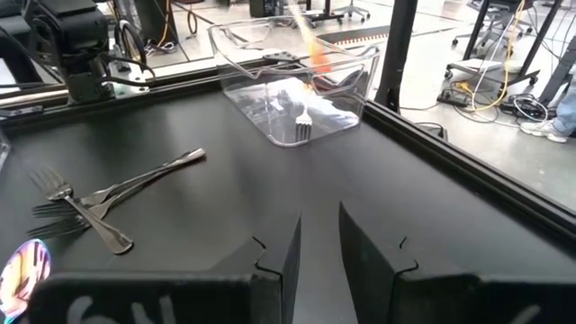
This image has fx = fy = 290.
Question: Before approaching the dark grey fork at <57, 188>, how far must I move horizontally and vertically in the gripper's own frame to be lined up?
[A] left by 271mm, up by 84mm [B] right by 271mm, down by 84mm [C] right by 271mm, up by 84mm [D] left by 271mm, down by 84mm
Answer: D

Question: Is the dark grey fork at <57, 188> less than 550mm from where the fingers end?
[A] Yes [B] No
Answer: A

